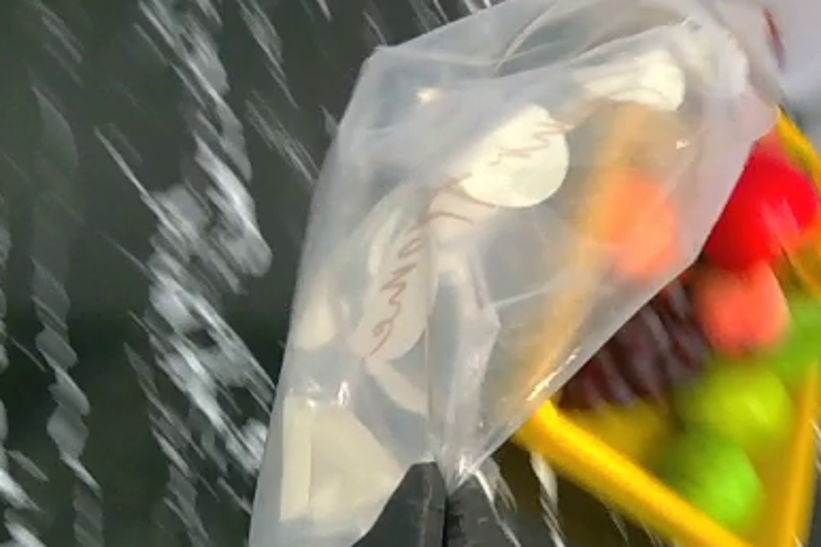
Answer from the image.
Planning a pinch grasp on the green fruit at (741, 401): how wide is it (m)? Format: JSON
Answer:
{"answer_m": 0.051}
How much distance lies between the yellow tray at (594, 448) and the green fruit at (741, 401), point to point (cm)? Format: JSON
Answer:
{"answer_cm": 14.3}
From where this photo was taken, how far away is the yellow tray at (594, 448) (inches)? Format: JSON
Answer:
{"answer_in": 18.9}
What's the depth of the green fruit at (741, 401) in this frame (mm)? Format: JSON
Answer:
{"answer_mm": 562}
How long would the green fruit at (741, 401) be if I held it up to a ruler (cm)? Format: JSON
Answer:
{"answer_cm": 8.2}
